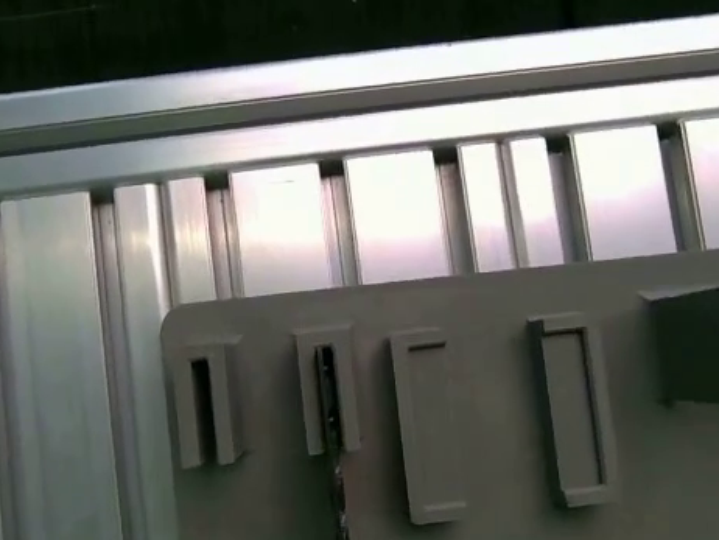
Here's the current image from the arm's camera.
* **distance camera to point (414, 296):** 202 millimetres
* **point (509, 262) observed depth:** 213 millimetres
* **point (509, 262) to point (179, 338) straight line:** 112 millimetres
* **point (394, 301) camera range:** 201 millimetres
